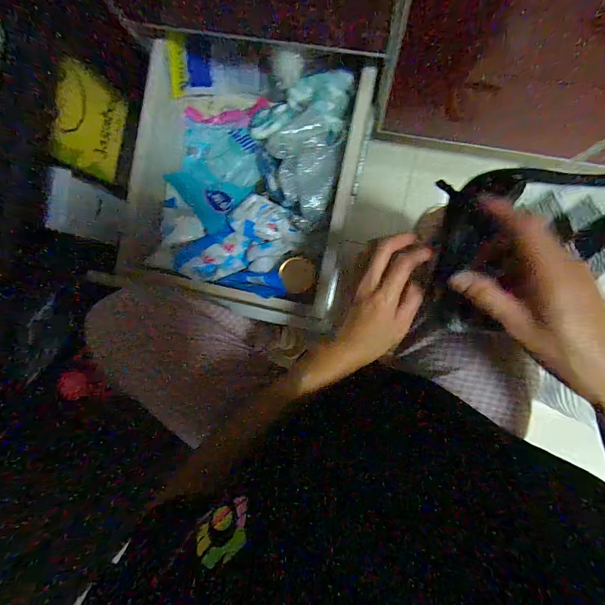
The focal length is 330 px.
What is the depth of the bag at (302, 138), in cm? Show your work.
Edge pixels: (336, 69), (301, 229)
Actual span ~ 29.3 cm
Span in pixels = sqrt((336 - 301)**2 + (229 - 69)**2) = 164 px
Depth = focal length * actual span / span in pixels = 330 * 29.3 / 164 = 59.0 cm
